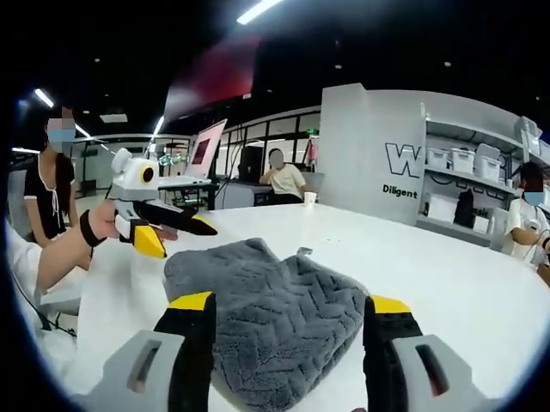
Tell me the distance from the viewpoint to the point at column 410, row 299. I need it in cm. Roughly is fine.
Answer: 23 centimeters from the camera.
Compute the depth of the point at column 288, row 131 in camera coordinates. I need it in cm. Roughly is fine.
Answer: It's 397 centimeters away.
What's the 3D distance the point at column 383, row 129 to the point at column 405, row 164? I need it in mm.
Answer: Roughly 610 millimeters.
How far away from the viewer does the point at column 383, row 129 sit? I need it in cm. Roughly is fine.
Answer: 218 centimeters or so.
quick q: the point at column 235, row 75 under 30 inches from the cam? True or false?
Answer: true
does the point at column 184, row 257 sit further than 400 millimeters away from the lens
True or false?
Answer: false
